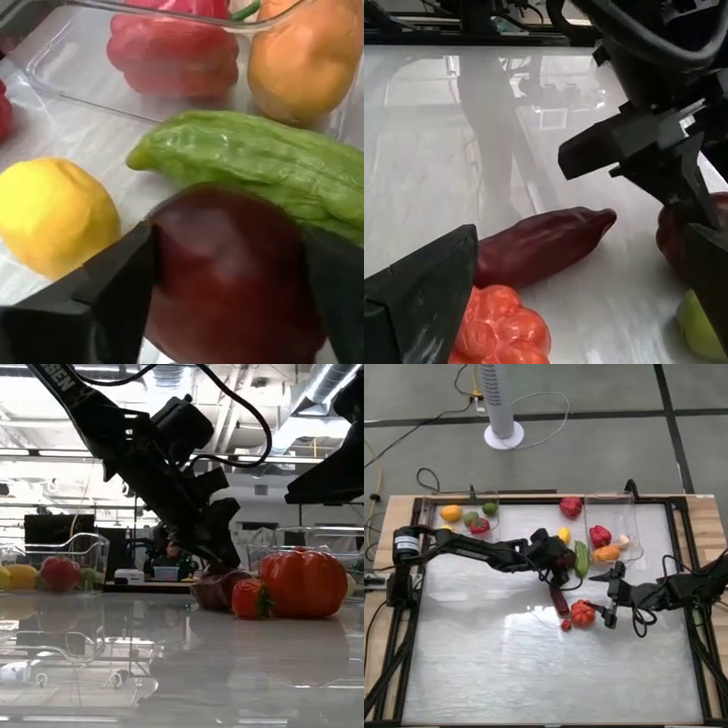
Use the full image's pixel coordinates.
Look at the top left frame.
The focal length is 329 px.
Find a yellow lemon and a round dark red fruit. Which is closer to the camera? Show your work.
Yellow lemon: pixel (55, 213), depth ~ 12.5 cm
Round dark red fruit: pixel (228, 265), depth ~ 9.0 cm
Depths: 9.0 < 12.5
Closer: round dark red fruit
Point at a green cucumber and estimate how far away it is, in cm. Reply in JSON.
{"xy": [270, 170], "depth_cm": 12.5}
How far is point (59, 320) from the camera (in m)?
0.05
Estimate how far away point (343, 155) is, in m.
0.12
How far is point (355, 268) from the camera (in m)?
0.07
